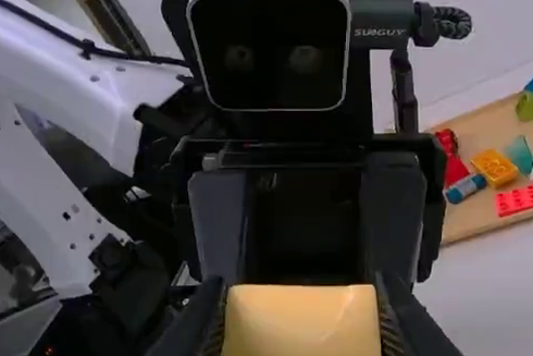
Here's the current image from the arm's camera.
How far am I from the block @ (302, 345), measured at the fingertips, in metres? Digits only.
0.012
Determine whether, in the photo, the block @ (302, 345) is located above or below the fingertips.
below
